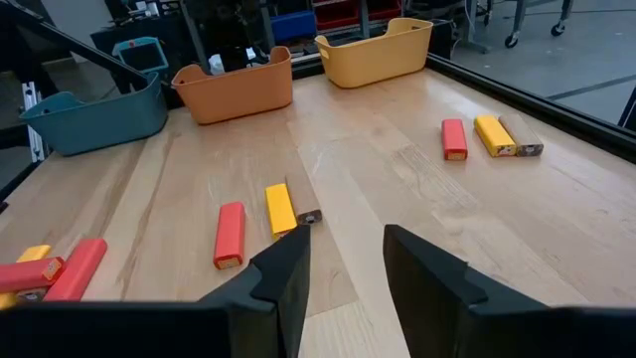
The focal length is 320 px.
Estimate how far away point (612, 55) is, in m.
2.60
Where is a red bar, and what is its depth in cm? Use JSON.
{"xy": [67, 289], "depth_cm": 27.1}
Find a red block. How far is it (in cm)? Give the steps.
Pixel: (231, 229)
Edges: (217, 234), (244, 236)
Span in pixels = sqrt((244 - 217)**2 + (236 - 234)**2) = 27 px
True span ~ 2.5 cm
Distance = focal length * true span / span in pixels = 320 * 2.5 / 27 = 29.6 cm
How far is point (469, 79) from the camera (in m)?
0.52
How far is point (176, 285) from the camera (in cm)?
27.4
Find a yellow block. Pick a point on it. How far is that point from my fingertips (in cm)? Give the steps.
Where the fingertips would meet: at (350, 235), depth ~ 10.9 cm
Yellow block: at (276, 194), depth ~ 33.6 cm
Ahead = object depth - fingertip depth = 33.6 - 10.9 = 22.7 cm
Right of the fingertips ~ -5.5 cm
Down from the fingertips ~ -0.4 cm
Distance = sqrt(ahead**2 + right**2 + down**2) = sqrt(22.7**2 + (-5.5)**2 + (-0.4)**2) = 23.4 cm
